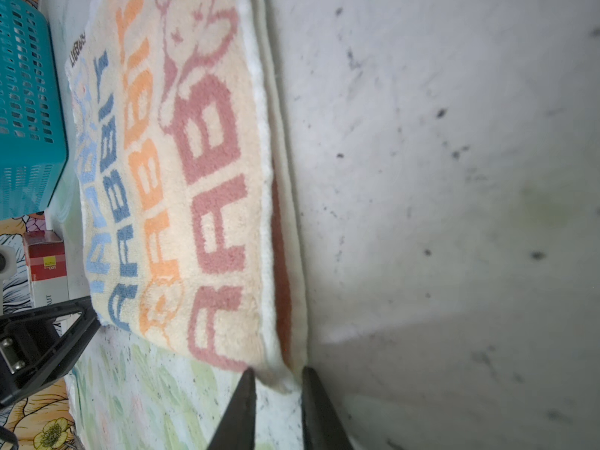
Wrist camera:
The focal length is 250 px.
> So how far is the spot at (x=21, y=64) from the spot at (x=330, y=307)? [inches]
18.0 inches
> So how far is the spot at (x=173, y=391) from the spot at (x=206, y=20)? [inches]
8.1 inches
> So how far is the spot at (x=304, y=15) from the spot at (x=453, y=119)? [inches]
2.2 inches
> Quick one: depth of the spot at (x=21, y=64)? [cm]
28.9 centimetres
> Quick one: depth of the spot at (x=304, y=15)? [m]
0.084 metres
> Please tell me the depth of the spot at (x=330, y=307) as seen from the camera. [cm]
8.8 centimetres
